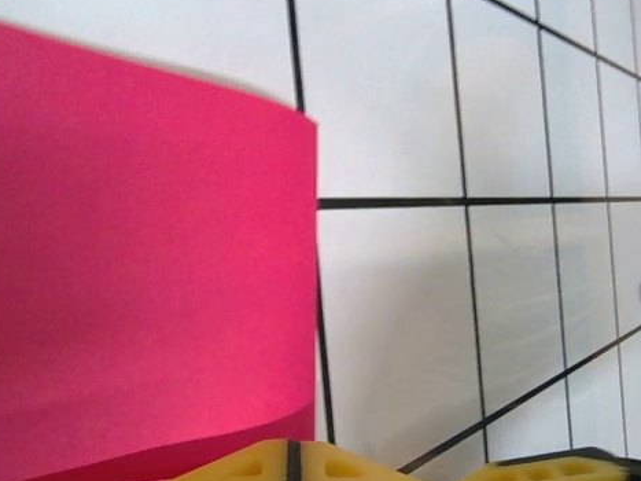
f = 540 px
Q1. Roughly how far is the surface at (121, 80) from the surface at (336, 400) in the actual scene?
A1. ~11.6 cm

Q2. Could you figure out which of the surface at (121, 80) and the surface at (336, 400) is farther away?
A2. the surface at (336, 400)

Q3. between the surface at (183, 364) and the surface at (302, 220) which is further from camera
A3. the surface at (302, 220)

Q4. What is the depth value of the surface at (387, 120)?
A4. ~20.9 cm

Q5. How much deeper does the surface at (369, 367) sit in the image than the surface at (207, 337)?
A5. ~4.8 cm

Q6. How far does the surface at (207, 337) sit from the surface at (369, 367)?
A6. ~7.0 cm

